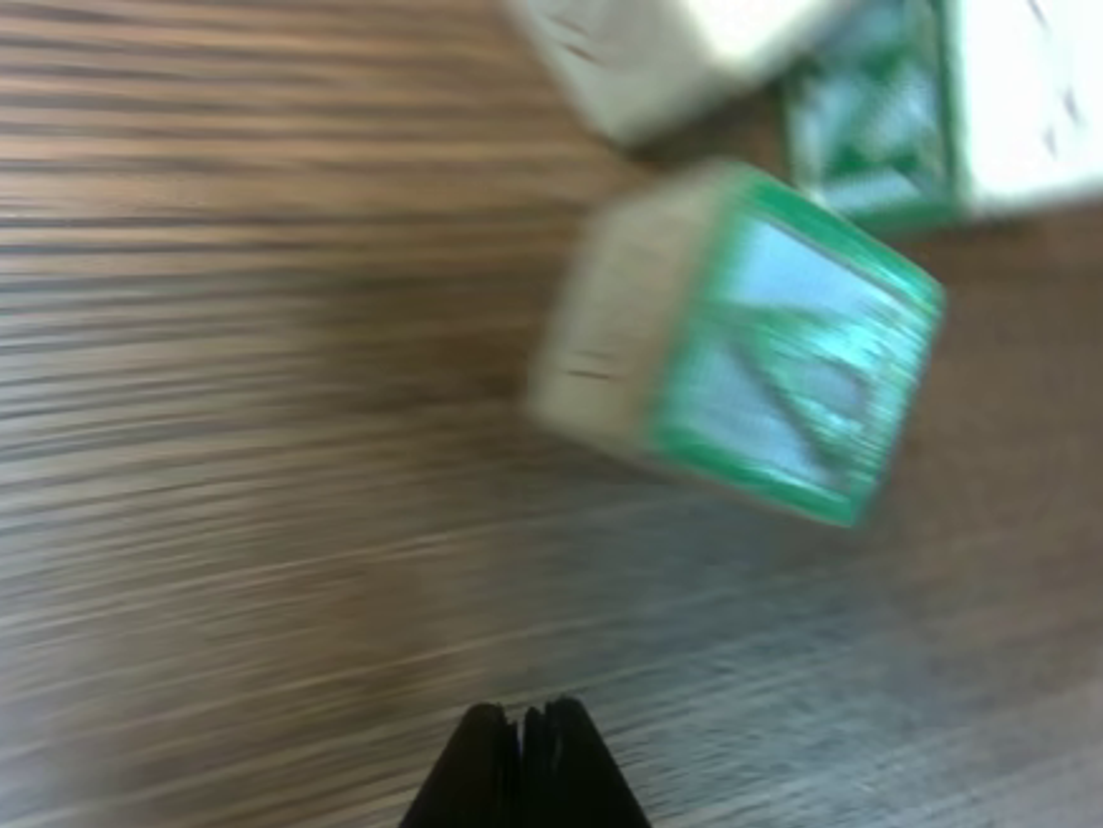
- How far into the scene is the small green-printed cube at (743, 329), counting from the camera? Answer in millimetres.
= 81
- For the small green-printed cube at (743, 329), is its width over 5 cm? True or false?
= False.
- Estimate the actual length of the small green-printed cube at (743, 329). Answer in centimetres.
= 4.3
